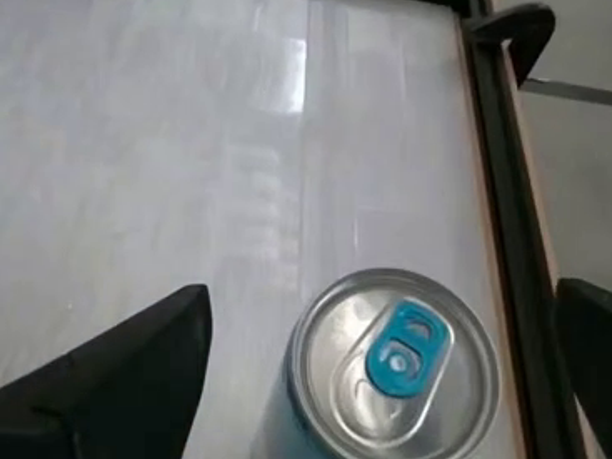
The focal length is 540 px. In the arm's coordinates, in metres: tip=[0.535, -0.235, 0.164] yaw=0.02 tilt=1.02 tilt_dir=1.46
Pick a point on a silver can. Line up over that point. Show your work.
Silver can: pixel (387, 393)
Spot straight below the gripper: (348, 371)
Gap right in the image ~ 0.010 m
Gap up in the image ~ -0.005 m
Image right, in the arm's axes = (cos(yaw), sin(yaw)) = (cos(0.02), sin(0.02)) = (1.000, 0.020)
Image up, in the arm's axes = (-sin(yaw), cos(yaw)) = (-0.020, 1.000)
Move = gap right * image right + gap up * image up = 0.010 * (1.000, 0.020) + (-0.005) * (-0.020, 1.000) = (0.010, -0.005) m
New position = tip + move = (0.535, -0.235) + (0.010, -0.005) = (0.545, -0.240) m
Distance to move = sqrt(0.010**2 + (-0.005)**2) = 0.011 m
Already lined up (within 0.02 m)? 0.011 < 0.02, so yes
